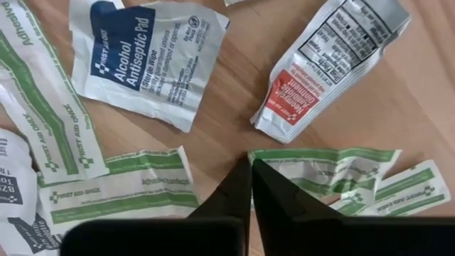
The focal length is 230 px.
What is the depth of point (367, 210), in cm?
11.1
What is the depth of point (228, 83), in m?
0.078
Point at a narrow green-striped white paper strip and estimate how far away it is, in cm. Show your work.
Position in the image: (146, 190)
Endpoints: (40, 201), (192, 179)
Apparent size = √((192 − 40)² + (201 − 179)²) = 154 px
Physical size ≈ 6.7 cm
Distance from the camera = focal length × physical size ÷ apparent size = 230 × 6.7 ÷ 154 = 10.0 cm
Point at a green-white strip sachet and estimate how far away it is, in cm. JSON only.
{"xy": [330, 171], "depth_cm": 9.8}
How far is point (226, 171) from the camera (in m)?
0.097
